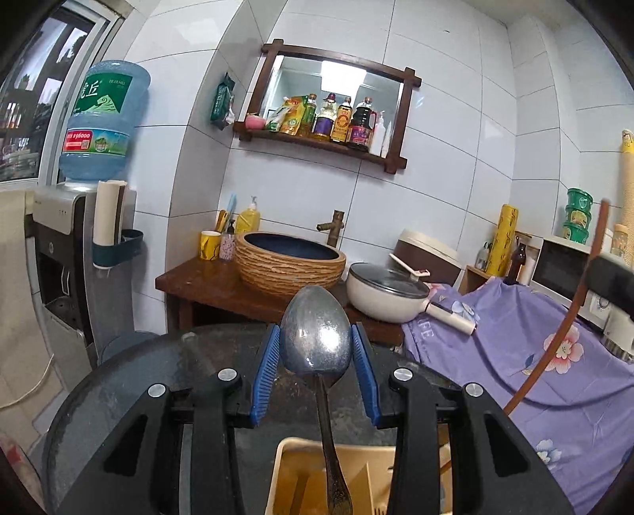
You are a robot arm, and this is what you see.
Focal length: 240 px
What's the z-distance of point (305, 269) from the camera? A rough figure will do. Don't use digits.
Sixty-eight centimetres.
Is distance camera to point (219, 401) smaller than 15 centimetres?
Yes.
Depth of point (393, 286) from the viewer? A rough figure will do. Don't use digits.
Seventy centimetres.
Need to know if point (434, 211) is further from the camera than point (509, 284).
Yes.
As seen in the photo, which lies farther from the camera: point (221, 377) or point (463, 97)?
Point (463, 97).
